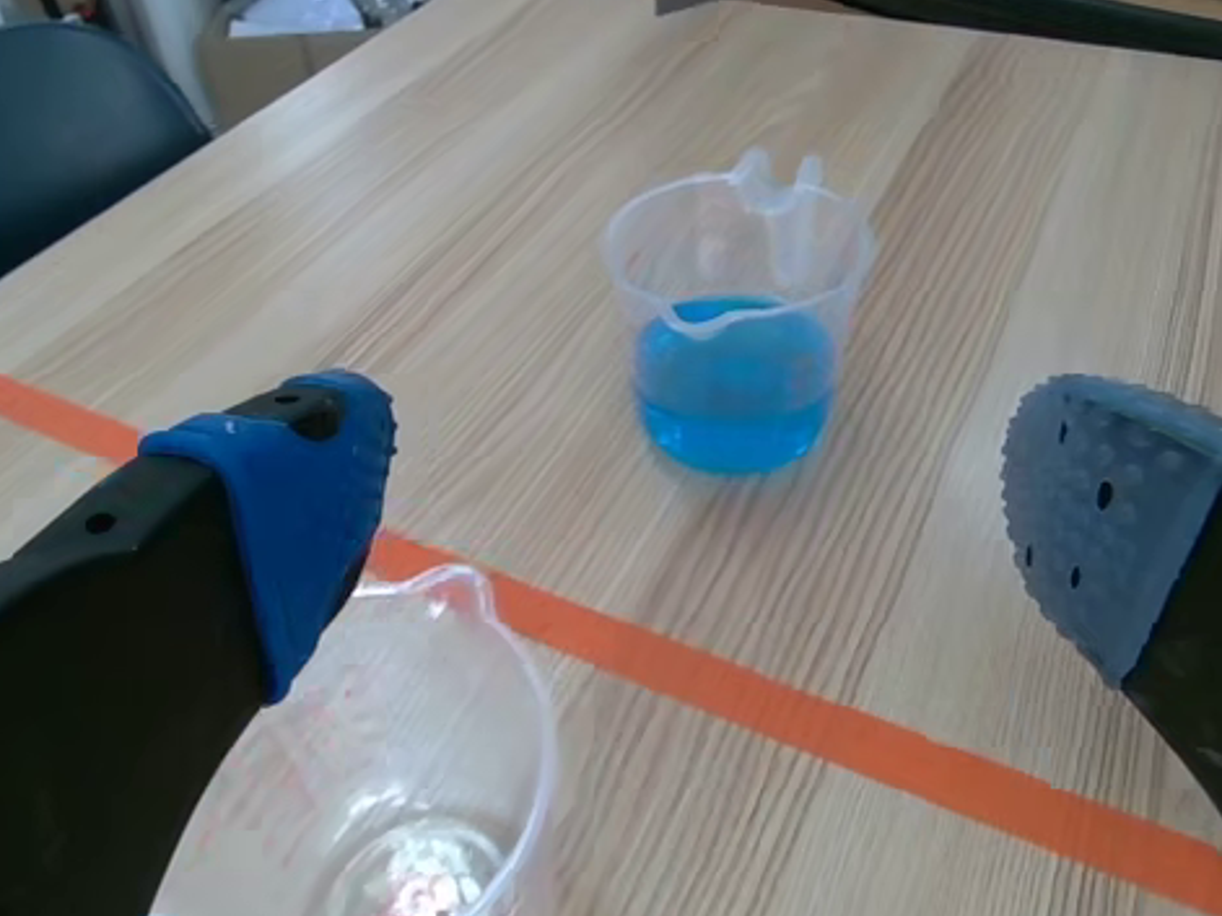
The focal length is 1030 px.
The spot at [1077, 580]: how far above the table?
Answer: 19.4 centimeters
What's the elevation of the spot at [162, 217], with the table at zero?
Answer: 0.0 centimeters
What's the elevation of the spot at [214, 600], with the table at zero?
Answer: 20.9 centimeters
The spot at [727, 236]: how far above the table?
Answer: 6.5 centimeters
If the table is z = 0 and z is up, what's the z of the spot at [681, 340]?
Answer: 7.5 centimeters
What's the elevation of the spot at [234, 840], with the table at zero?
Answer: 4.3 centimeters
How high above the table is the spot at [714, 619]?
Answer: 0.0 centimeters
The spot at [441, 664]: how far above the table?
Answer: 7.0 centimeters
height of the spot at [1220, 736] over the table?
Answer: 19.7 centimeters
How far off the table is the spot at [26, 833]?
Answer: 21.5 centimeters
